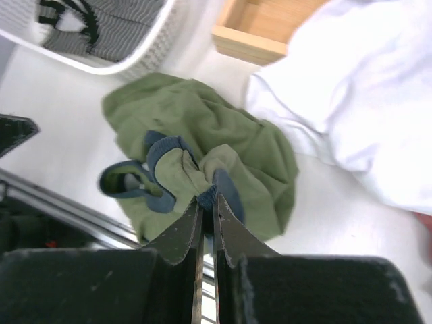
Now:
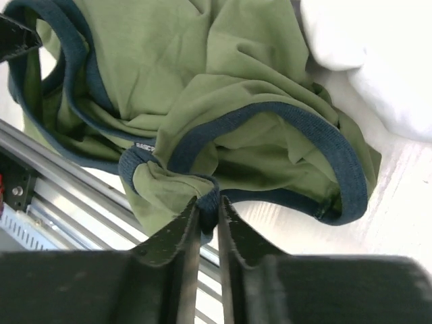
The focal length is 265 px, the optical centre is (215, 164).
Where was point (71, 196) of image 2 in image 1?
hidden
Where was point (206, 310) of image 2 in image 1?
out of view
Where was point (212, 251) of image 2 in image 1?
hidden
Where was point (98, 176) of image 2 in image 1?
hidden
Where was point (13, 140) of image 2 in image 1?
[65, 209]
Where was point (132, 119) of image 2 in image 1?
hidden
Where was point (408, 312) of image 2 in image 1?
on the gripper
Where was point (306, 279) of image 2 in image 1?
on the gripper
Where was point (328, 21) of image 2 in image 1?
[345, 149]
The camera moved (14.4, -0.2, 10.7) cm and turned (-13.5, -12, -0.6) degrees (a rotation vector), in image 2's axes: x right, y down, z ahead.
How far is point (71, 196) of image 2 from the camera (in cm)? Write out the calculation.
Same point in image 1: hidden, so can't triangulate
Depth ~ 34.3 cm
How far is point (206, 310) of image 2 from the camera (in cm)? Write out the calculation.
Same point in image 1: out of view, so can't triangulate
Depth ~ 26.8 cm
